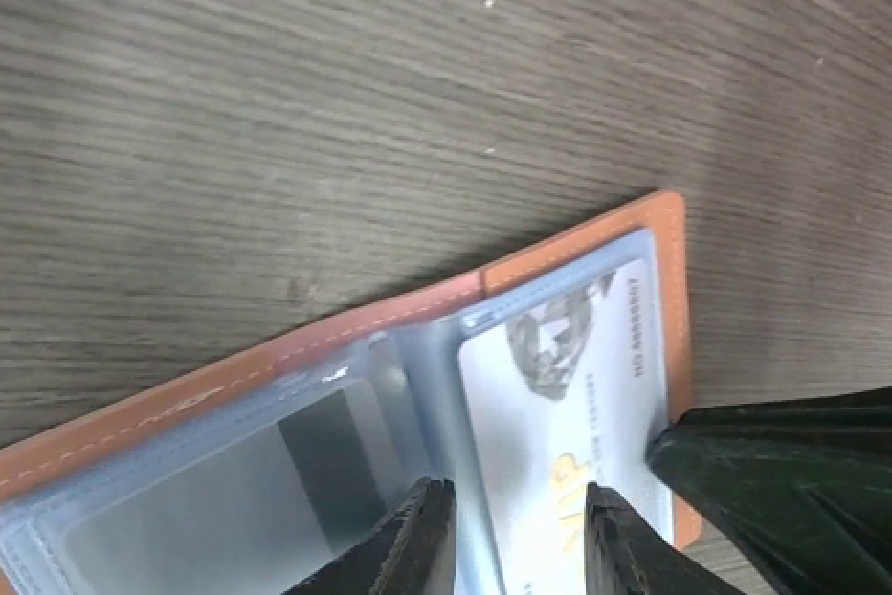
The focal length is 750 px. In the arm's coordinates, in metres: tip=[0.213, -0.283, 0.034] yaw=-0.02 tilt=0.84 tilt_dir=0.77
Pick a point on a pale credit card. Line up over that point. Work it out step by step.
Pale credit card: at (563, 383)
Where the gripper would land: (484, 485)
Error right in the image ≈ 0.021 m
Error up in the image ≈ 0.018 m
Image right, in the arm's axes = (cos(yaw), sin(yaw)) = (cos(-0.02), sin(-0.02)) = (1.000, -0.020)
Image up, in the arm's axes = (-sin(yaw), cos(yaw)) = (0.020, 1.000)
Move = error right · image right + error up · image up = 0.021 · (1.000, -0.020) + 0.018 · (0.020, 1.000) = (0.021, 0.018) m
New position = tip + move = (0.213, -0.283) + (0.021, 0.018) = (0.234, -0.265) m
Distance to move = √(0.021² + 0.018²) = 0.028 m
Lined up to begin with (within 0.02 m)? 0.028 ≥ 0.02, so no
